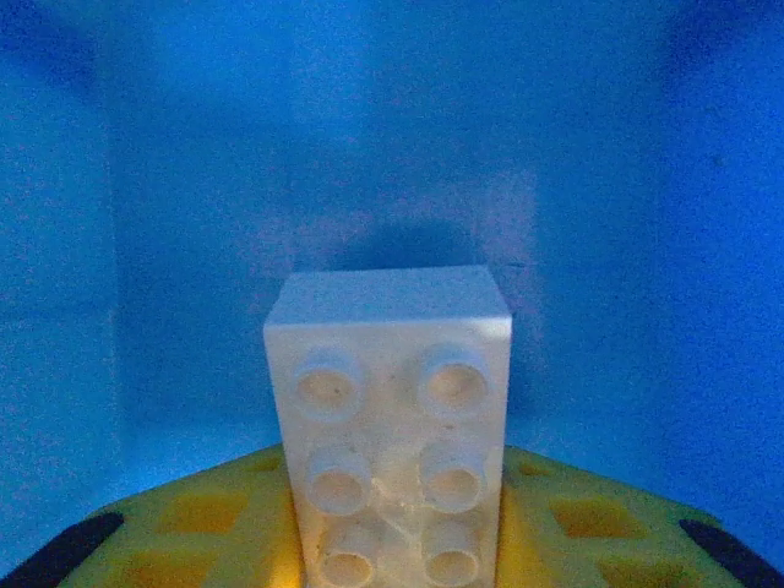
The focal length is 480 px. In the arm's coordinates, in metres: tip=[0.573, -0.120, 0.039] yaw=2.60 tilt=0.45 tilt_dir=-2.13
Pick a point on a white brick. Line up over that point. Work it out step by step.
White brick: at (387, 368)
Going straight down, the gripper lands at: (398, 468)
Gap right in the picture ≈ -0.002 m
Gap up in the picture ≈ 0.025 m
Picture right, in the arm's axes = (cos(yaw), sin(yaw)) = (cos(2.60), sin(2.60)) = (-0.857, 0.516)
Picture up, in the arm's axes = (-sin(yaw), cos(yaw)) = (-0.516, -0.857)
Move = gap right × picture right + gap up × picture up = -0.002 × (-0.857, 0.516) + 0.025 × (-0.516, -0.857) = (-0.011, -0.022) m
Goal = tip + move = (0.573, -0.120) + (-0.011, -0.022) = (0.562, -0.142) m
Length of the move = √((-0.011)² + (-0.022)²) = 0.025 m
Lined up before the move (within 0.02 m)? 0.025 ≥ 0.02, so no
